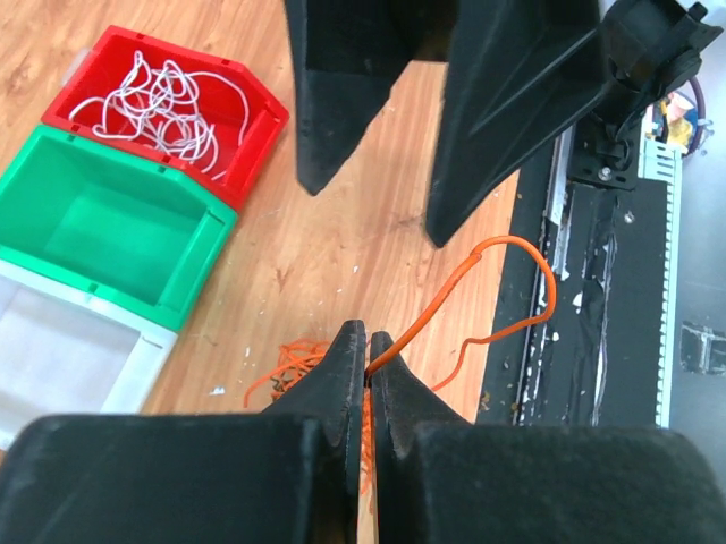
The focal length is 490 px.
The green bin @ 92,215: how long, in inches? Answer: 7.3 in
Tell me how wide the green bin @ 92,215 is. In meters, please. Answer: 0.120 m
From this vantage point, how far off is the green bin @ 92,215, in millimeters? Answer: 479 mm
